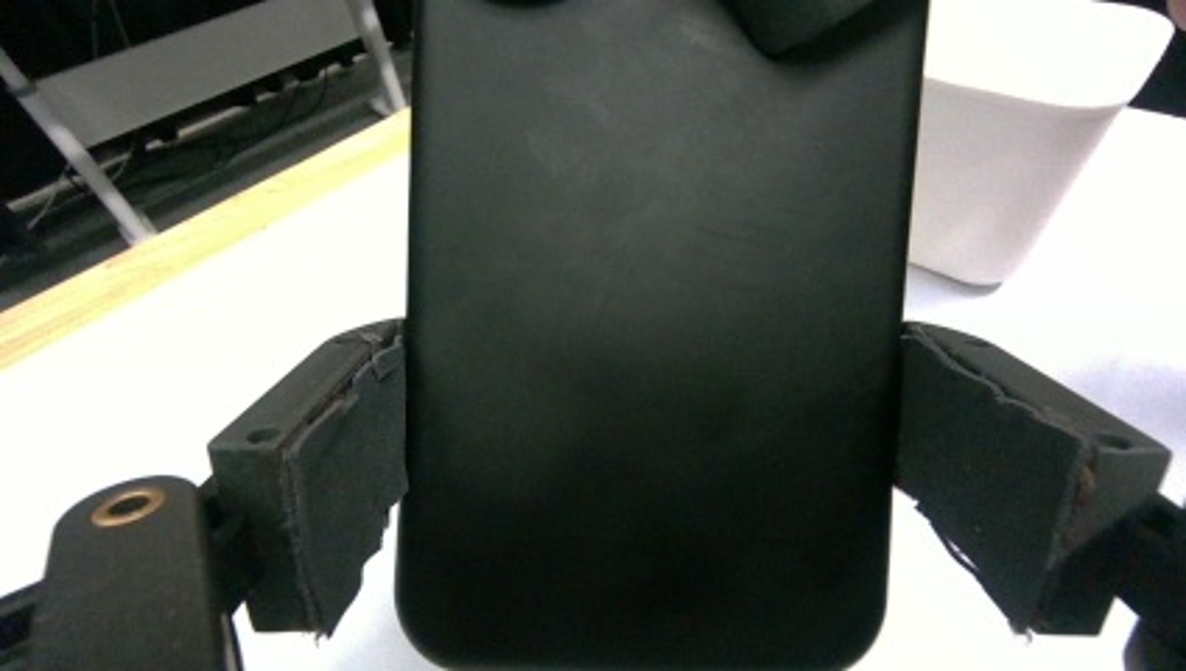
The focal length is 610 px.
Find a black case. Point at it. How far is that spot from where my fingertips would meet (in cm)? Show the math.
Where the fingertips would meet: pixel (645, 376), depth ≈ 11.4 cm
Black case: pixel (661, 174), depth ≈ 8.7 cm
Ahead = object depth − fingertip depth = 8.7 − 11.4 = -2.7 cm
Right of the fingertips ≈ 0.0 cm
Down from the fingertips ≈ -3.1 cm
Straight-line distance = √(ahead² + right² + down²) = √((-2.7)² + 0.0² + (-3.1)²) = 4.1 cm
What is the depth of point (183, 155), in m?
1.771
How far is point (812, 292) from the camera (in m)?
0.087
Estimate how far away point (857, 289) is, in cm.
8.7
